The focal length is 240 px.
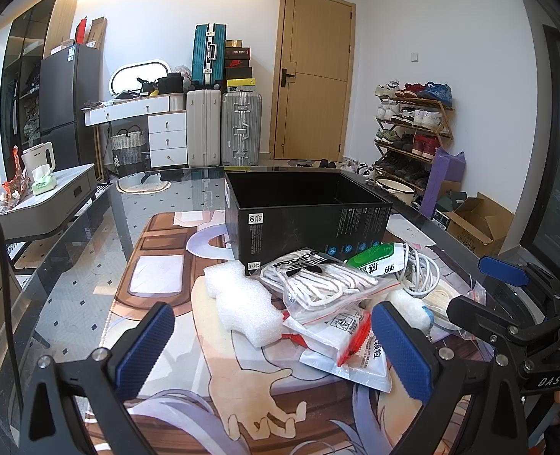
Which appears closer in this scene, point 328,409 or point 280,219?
point 328,409

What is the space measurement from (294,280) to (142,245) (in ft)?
0.676

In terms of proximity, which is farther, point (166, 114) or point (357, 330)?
point (166, 114)

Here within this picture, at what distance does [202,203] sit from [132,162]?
6.352 ft

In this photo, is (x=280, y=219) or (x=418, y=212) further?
(x=418, y=212)

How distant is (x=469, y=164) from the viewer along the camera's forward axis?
1.198 meters

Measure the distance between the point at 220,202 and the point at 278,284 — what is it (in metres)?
0.258

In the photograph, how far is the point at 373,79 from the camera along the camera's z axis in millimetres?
1989

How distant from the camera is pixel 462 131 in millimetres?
1186

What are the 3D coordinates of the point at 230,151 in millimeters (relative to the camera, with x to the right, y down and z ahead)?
(-428, -668, 1964)

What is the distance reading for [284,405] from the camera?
0.394 ft

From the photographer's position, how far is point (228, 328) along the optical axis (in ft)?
0.548

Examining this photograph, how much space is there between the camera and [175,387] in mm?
120

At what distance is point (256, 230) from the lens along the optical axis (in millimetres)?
210

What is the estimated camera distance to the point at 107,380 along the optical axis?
0.145 ft

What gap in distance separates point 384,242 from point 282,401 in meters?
0.264

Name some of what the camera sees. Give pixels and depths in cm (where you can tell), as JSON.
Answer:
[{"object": "grey side table", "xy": [49, 206]}, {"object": "open black box", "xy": [305, 213], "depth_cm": 21.9}, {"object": "green wipes pack", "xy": [375, 257], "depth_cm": 20.7}]

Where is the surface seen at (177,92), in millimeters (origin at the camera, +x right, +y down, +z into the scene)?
(-870, -1177, 1647)
